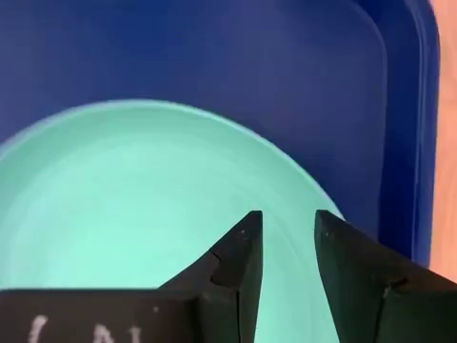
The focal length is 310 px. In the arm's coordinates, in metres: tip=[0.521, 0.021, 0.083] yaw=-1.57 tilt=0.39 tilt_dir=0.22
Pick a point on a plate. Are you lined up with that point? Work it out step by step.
Plate: pixel (126, 191)
Spot straight below the gripper: (289, 214)
Error right in the picture ≈ -0.099 m
Error up in the picture ≈ 0.012 m
Picture right, in the arm's axes = (cos(yaw), sin(yaw)) = (cos(-1.57), sin(-1.57)) = (0.001, -1.000)
Picture up, in the arm's axes = (-sin(yaw), cos(yaw)) = (1.000, 0.001)
Move = error right * picture right + error up * picture up = -0.099 * (0.001, -1.000) + 0.012 * (1.000, 0.001) = (0.012, 0.099) m
Goal = tip + move = (0.521, 0.021) + (0.012, 0.099) = (0.533, 0.120) m
Distance to move = sqrt(0.012^2 + 0.099^2) = 0.100 m
Lined up (within 0.02 m)? 0.100 >= 0.02, so no
